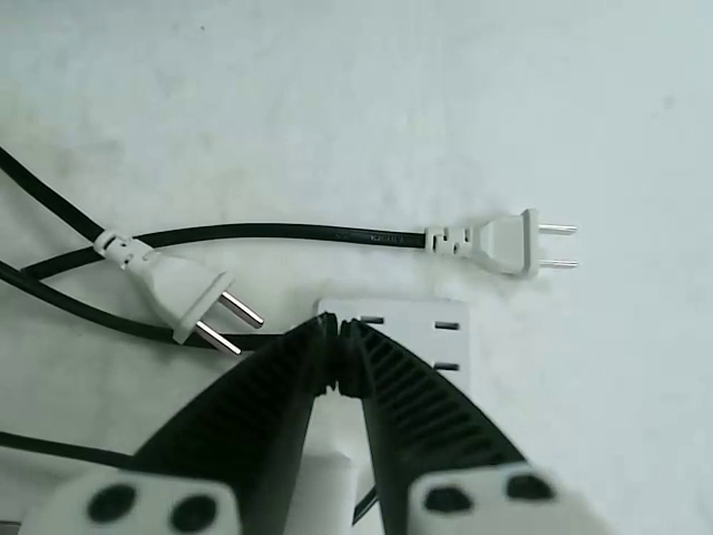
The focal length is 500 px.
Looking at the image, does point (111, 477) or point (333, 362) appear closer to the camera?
point (111, 477)

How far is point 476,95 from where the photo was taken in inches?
8.00

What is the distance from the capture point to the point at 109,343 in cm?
15.6

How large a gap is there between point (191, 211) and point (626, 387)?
6.41 inches

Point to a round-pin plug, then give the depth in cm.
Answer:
(184, 295), 14.8 cm

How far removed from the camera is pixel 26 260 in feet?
0.53

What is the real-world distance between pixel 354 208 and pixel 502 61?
9.2 cm

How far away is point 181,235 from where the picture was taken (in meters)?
0.17

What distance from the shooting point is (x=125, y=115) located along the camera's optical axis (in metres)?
0.18

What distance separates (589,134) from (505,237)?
68 mm

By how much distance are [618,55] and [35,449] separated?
26.1cm

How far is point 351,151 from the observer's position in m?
0.19

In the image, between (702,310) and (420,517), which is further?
(702,310)

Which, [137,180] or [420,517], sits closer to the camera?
[420,517]

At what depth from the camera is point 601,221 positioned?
0.20 m

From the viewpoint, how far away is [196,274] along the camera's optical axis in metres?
0.15

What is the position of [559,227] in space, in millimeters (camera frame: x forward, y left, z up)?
(189, -78, 13)

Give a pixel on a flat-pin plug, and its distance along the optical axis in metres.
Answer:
[502,243], 0.175 metres

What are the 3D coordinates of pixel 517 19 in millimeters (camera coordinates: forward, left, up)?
(216, -71, 103)
